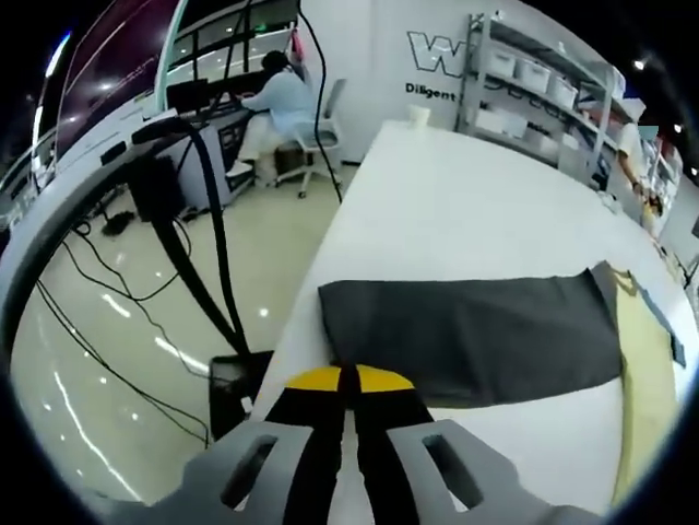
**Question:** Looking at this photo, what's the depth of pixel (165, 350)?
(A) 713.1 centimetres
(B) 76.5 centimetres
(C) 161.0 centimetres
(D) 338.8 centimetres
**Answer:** B

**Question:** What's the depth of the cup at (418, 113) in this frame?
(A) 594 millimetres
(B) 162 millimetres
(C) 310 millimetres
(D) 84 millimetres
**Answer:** A

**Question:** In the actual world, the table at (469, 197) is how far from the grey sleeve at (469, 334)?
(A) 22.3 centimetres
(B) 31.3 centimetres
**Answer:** A

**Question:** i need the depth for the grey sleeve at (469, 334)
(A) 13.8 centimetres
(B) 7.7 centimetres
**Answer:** A

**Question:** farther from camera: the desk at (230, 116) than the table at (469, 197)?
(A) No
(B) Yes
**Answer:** B

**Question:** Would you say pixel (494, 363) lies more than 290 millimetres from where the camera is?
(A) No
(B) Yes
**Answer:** A

